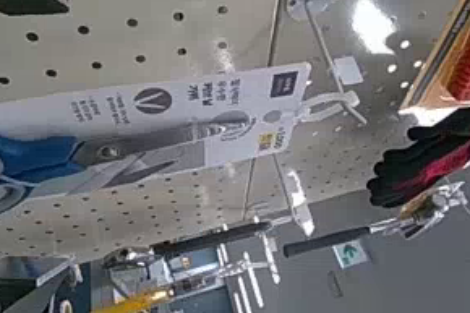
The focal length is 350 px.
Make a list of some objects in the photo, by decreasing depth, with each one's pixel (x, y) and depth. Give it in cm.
green exit sign: [352, 253]; 262.0 cm
black-handled tool: [130, 257]; 29.5 cm

